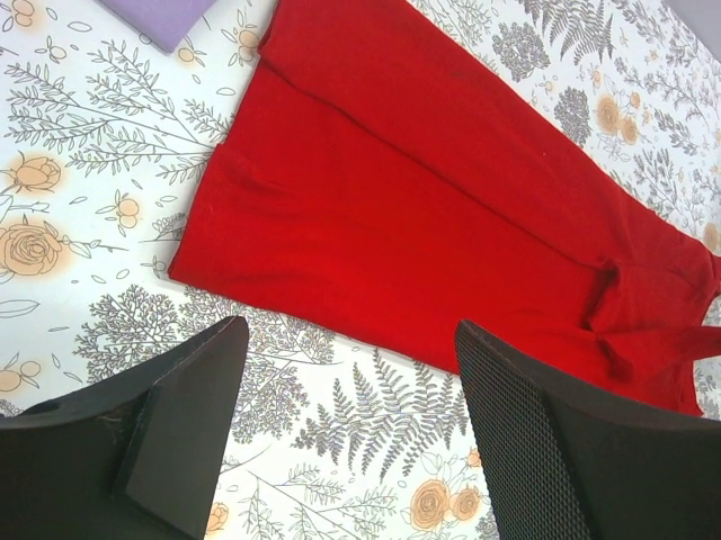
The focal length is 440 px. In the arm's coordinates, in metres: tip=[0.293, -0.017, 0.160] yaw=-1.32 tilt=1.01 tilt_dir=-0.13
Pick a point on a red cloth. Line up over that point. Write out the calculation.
Red cloth: at (386, 199)
Where the gripper would land: (231, 308)
Gap right in the image ≈ 0.112 m
Gap up in the image ≈ 0.078 m
Image right, in the arm's axes = (cos(yaw), sin(yaw)) = (cos(-1.32), sin(-1.32)) = (0.248, -0.969)
Image up, in the arm's axes = (-sin(yaw), cos(yaw)) = (0.969, 0.248)
Move = gap right * image right + gap up * image up = 0.112 * (0.248, -0.969) + 0.078 * (0.969, 0.248) = (0.103, -0.089) m
Target = tip + move = (0.293, -0.017) + (0.103, -0.089) = (0.396, -0.106) m
Distance to move = sqrt(0.103^2 + (-0.089)^2) = 0.136 m
Already lined up (within 0.02 m)? 0.136 >= 0.02, so no
